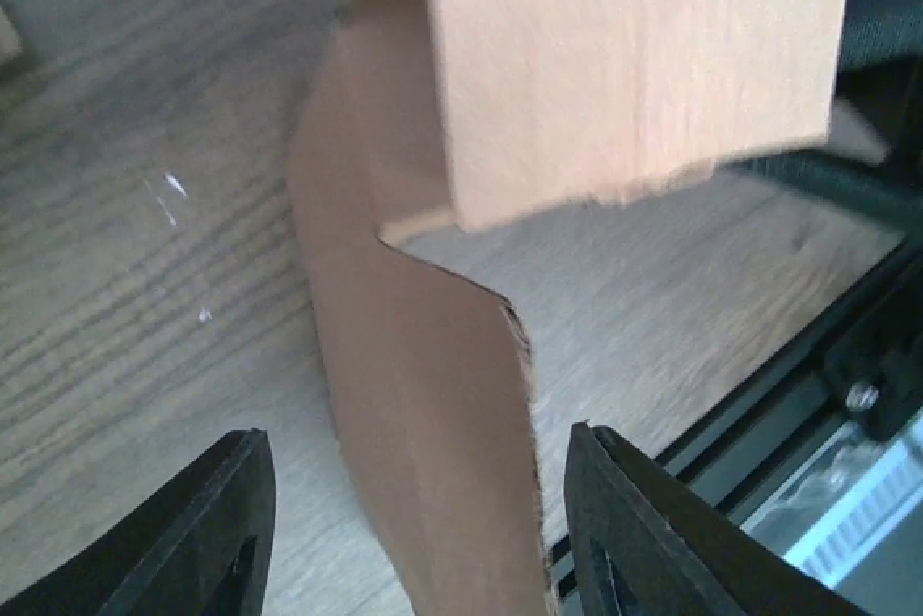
The paper box located at <598, 46> is located 74 millimeters from the end effector's fingertips.
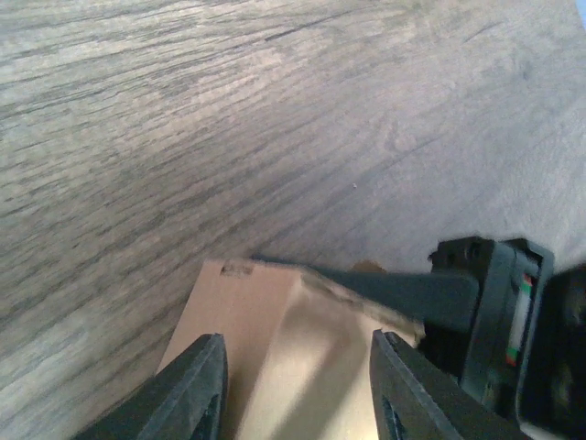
The box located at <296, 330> is located 7 millimeters from the end effector's fingertips.
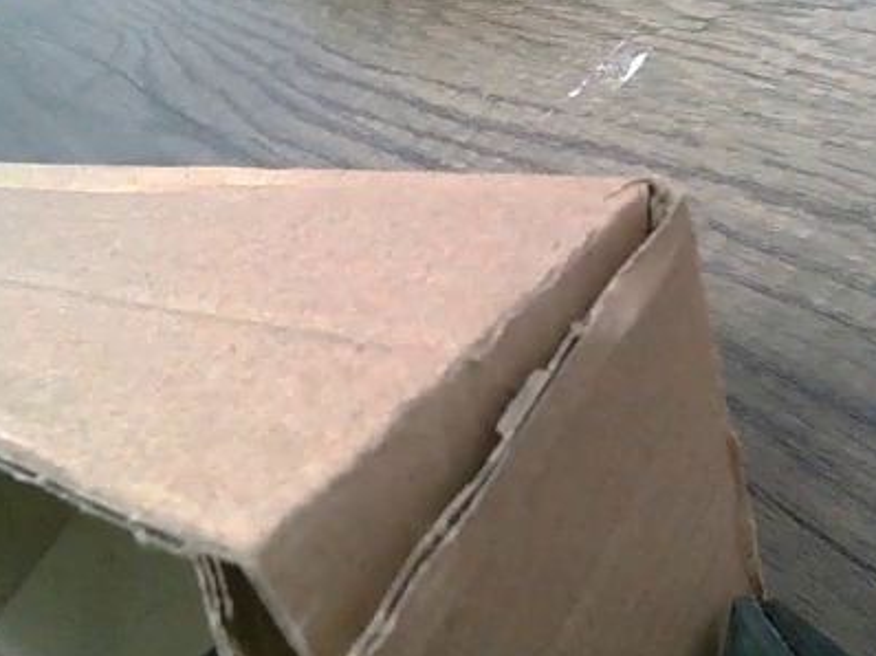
The box located at <414, 408> is located 49 millimeters from the end effector's fingertips.
